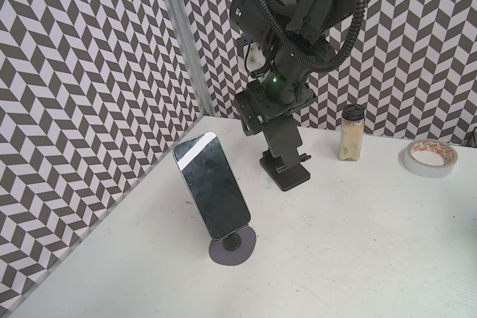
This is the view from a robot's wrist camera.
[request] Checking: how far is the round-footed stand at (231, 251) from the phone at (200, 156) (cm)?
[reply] 16.2 centimeters
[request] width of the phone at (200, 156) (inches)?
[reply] 2.8 inches
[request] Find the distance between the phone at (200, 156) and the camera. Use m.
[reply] 0.387 meters
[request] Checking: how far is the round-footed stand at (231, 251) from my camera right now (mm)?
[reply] 447 millimeters
